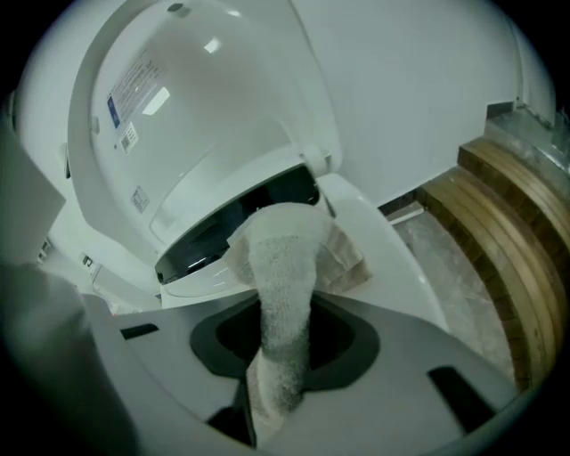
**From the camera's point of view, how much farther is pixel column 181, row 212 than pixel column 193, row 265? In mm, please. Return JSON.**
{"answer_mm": 58}

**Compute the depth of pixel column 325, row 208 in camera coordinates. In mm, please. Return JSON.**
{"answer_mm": 118}

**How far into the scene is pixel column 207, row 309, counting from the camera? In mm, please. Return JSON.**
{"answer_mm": 62}

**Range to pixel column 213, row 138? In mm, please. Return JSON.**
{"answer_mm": 143}

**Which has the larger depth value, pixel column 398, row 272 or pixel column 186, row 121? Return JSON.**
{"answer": "pixel column 186, row 121"}

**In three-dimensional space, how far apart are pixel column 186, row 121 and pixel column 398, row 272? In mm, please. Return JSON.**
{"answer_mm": 277}

